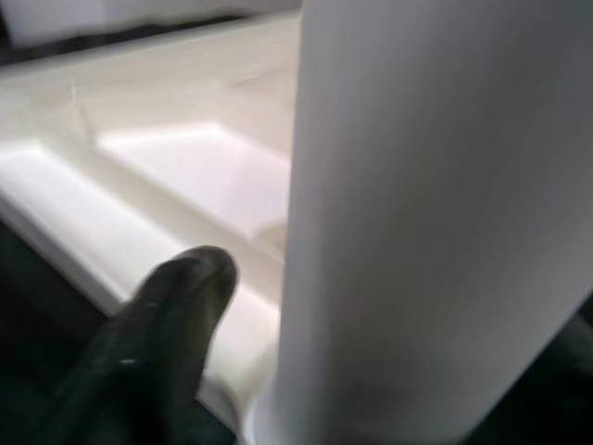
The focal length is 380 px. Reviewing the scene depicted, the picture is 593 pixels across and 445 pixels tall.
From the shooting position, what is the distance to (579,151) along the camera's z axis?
0.049 meters

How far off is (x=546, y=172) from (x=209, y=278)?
0.063m

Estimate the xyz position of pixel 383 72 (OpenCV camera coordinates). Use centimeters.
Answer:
(1.2, -1.9, 5.0)

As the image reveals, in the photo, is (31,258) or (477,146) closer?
(477,146)

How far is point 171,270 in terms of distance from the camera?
7.7 cm

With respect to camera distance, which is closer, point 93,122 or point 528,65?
point 528,65

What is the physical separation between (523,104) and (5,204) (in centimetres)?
23.8

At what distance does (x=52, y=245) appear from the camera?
0.175 metres

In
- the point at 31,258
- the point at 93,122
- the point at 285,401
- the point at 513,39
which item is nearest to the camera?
the point at 513,39

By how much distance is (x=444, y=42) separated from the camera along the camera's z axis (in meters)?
0.046

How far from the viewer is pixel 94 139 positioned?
11.06 inches

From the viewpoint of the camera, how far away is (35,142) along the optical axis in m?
0.232

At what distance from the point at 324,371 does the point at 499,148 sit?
4.7 centimetres

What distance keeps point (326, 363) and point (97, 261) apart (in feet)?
0.425

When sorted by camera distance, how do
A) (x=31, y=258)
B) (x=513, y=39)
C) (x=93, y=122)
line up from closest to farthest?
1. (x=513, y=39)
2. (x=31, y=258)
3. (x=93, y=122)

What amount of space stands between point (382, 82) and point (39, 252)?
19.9 centimetres

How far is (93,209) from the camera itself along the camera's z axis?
189mm

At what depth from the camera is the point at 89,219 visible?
0.597 ft

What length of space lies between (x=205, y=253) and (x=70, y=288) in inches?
4.67

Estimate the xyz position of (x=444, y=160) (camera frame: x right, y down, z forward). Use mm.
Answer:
(21, -8, 53)

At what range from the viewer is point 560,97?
45 mm

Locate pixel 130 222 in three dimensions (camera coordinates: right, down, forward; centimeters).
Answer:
(-8.0, 0.2, 18.0)

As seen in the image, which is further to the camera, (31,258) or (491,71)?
(31,258)
